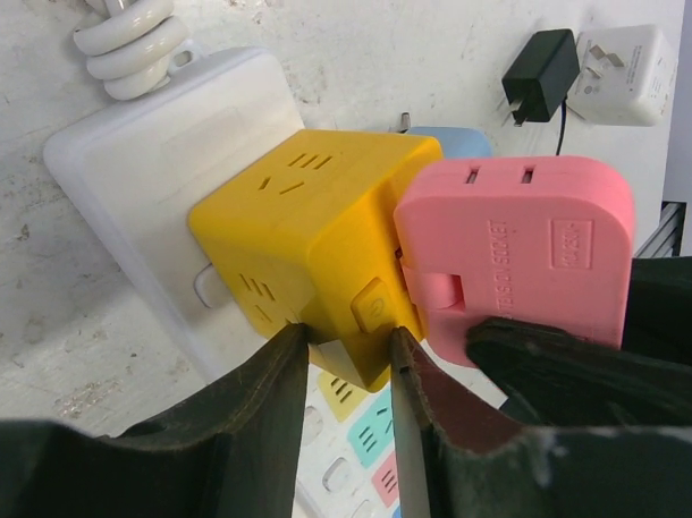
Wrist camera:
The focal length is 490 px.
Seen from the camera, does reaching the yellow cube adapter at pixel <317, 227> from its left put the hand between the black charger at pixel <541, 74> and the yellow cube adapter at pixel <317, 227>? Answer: no
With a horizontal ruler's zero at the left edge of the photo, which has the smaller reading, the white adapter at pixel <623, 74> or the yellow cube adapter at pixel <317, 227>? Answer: the yellow cube adapter
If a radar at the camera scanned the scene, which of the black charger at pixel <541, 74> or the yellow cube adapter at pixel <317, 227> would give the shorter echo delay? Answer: the yellow cube adapter
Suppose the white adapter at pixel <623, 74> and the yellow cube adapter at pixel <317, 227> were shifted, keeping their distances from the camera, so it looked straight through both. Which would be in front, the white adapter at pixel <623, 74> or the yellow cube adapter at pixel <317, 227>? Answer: the yellow cube adapter
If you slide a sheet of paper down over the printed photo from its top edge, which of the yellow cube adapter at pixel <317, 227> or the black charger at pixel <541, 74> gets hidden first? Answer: the black charger
